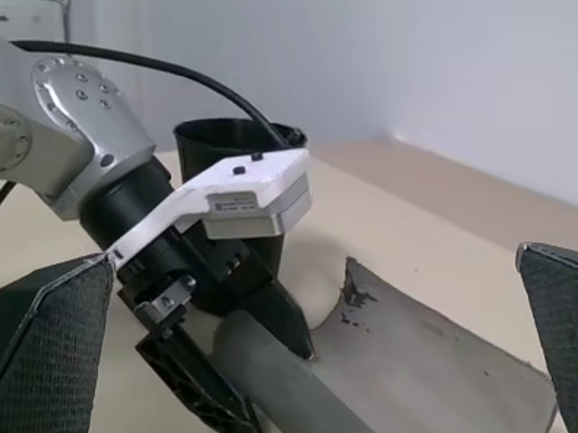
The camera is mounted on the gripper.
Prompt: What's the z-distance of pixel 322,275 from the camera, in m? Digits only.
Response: 0.428

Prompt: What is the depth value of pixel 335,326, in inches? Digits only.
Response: 14.1

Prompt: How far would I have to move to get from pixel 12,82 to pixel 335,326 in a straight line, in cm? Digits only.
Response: 22.6

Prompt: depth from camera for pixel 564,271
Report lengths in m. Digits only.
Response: 0.089

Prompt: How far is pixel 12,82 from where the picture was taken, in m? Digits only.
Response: 0.242

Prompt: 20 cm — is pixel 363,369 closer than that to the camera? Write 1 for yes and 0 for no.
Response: 0

